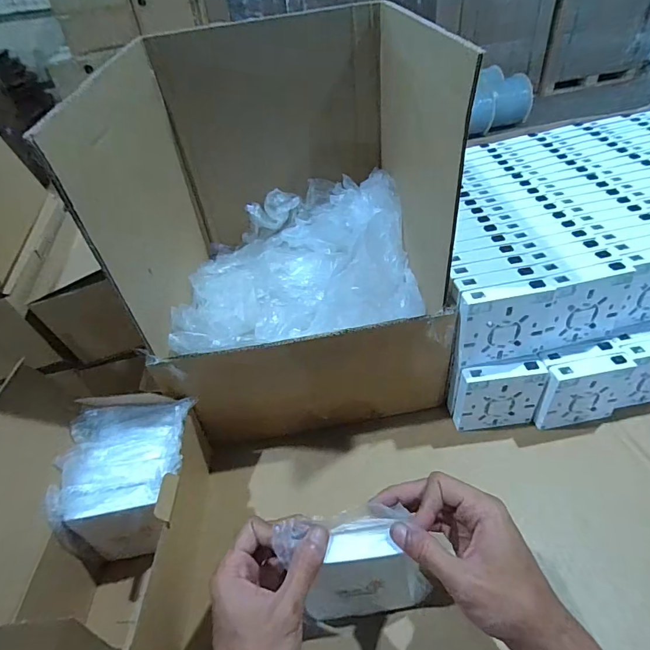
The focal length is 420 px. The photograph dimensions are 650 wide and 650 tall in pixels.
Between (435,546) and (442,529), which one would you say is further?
(442,529)

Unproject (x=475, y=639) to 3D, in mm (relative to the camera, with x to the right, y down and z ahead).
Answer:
(120, 250, 339)

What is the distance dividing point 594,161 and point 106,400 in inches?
26.70

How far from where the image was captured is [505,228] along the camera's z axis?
482 mm

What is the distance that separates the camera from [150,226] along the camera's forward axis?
0.43m

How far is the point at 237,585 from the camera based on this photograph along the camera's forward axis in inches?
12.02

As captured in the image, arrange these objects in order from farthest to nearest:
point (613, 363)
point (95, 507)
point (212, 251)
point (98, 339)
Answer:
point (212, 251)
point (98, 339)
point (613, 363)
point (95, 507)

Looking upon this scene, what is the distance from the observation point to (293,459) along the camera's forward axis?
0.48 m

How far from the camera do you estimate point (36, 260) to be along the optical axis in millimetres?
469

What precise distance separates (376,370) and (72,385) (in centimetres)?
34.9

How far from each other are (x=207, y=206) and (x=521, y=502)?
0.54 m

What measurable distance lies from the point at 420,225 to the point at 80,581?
20.40 inches

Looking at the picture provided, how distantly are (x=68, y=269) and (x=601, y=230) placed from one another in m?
0.58

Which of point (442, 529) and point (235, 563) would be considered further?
point (442, 529)

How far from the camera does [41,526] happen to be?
344mm

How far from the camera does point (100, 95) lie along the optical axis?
0.34m

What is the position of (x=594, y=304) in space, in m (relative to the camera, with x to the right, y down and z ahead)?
(0.271, -0.020, 0.423)

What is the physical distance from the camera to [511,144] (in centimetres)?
63.8

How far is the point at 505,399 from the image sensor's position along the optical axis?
0.46 m

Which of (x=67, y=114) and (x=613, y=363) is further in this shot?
(x=613, y=363)

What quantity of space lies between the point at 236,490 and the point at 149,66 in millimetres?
491

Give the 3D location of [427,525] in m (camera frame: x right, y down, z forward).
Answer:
(0.077, 0.150, 0.317)

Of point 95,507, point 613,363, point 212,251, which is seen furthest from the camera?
point 212,251
